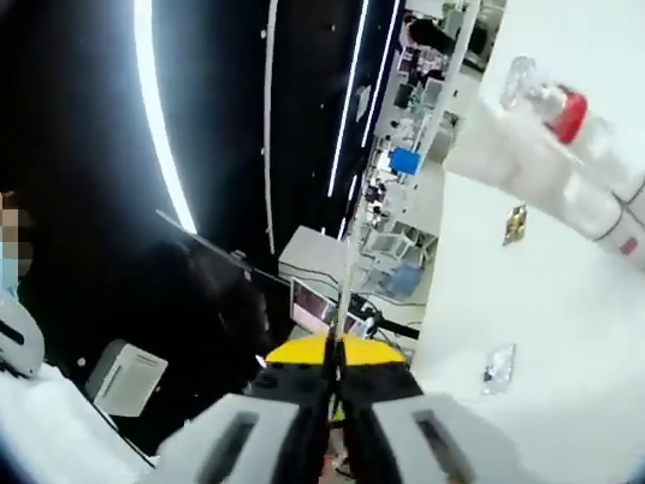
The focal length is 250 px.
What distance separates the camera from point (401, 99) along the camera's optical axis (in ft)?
14.522

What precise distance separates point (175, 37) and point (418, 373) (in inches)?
94.05

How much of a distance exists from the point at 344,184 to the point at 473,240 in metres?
5.414

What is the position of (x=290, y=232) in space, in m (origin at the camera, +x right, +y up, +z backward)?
(-0.656, 0.183, -5.175)

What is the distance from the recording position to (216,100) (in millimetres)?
1982

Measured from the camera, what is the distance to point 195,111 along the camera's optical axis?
1857mm

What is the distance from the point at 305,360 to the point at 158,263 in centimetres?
272.6

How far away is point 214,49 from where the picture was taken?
1.585 m

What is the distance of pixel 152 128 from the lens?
1.280 metres

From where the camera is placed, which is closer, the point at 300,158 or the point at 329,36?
the point at 329,36

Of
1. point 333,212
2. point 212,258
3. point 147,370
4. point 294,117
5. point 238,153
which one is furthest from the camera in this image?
point 333,212

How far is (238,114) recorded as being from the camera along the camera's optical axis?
2.356 meters

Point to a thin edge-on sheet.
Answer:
[341, 300]

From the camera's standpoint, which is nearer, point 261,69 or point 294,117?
point 261,69

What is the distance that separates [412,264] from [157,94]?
3.626 m

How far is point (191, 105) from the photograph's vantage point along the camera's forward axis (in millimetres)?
1779

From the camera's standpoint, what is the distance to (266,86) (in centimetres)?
240.1

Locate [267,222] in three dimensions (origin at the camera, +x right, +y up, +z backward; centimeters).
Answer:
(-91.0, 32.3, -412.9)
